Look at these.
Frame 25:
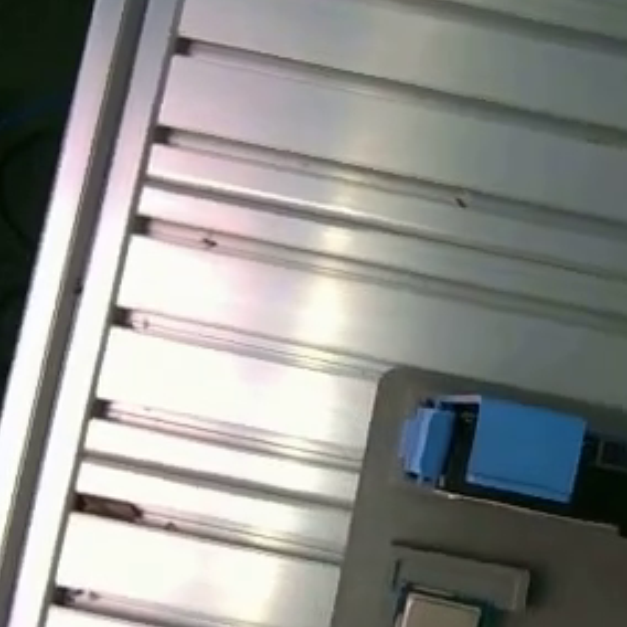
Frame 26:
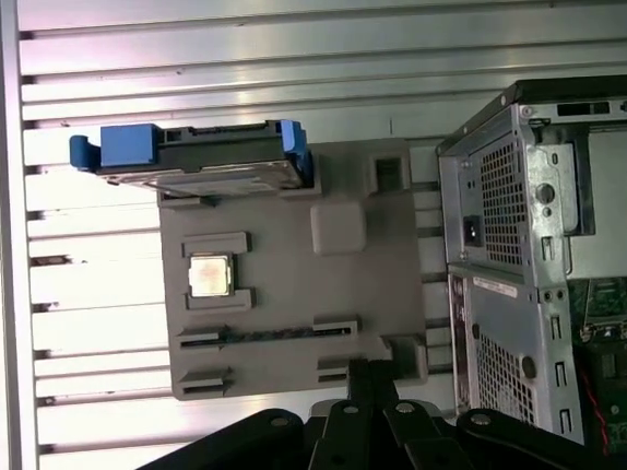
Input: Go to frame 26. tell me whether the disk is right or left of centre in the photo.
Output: Left.
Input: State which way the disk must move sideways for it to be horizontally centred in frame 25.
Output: Left.
